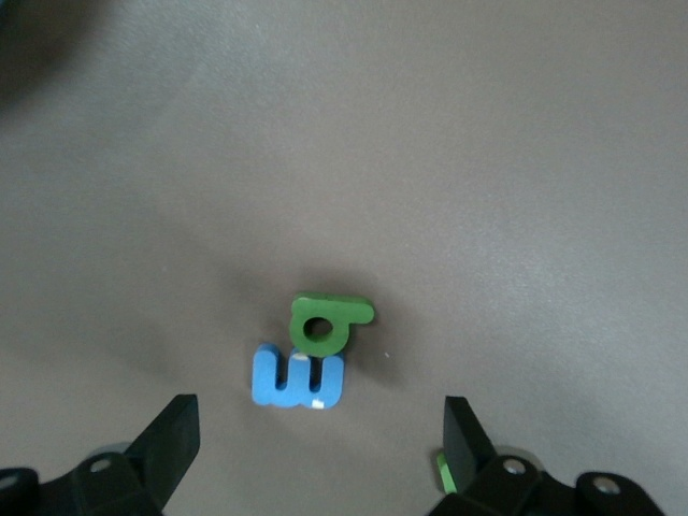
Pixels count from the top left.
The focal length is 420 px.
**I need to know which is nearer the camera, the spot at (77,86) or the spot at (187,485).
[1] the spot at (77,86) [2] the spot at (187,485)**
[1]

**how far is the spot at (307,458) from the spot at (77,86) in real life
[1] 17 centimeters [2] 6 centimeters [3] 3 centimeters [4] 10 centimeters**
[1]

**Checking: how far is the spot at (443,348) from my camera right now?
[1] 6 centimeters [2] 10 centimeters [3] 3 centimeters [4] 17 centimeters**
[4]

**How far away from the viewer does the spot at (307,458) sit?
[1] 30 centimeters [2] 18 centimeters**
[2]

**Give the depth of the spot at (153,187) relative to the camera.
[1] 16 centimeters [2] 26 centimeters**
[1]

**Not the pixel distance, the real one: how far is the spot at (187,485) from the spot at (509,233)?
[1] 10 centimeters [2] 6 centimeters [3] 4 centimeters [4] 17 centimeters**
[4]

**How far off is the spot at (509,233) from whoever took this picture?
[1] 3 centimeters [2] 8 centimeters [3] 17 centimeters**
[3]

